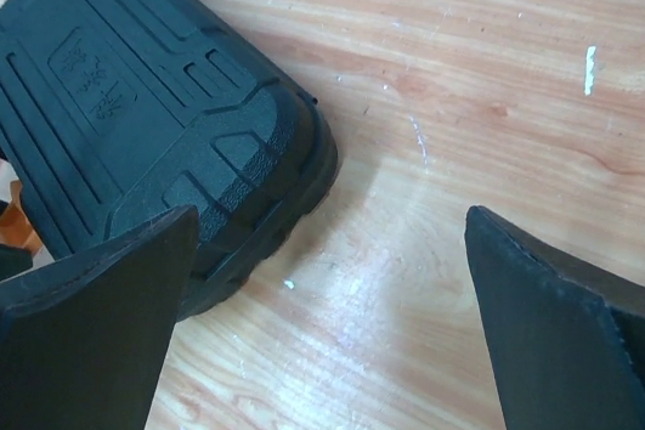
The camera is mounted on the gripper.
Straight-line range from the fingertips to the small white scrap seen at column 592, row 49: 17.0 centimetres.
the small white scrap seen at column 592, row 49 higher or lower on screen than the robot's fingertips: Higher.
